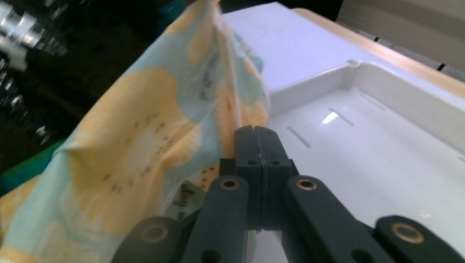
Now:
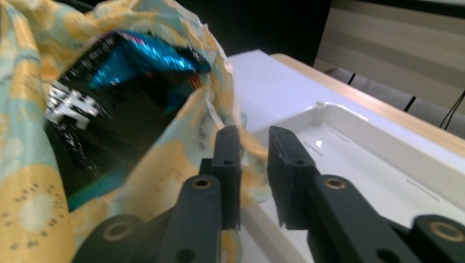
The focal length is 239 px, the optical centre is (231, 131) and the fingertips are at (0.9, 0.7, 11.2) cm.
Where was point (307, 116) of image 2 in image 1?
[335, 78]
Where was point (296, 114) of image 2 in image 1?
[322, 74]
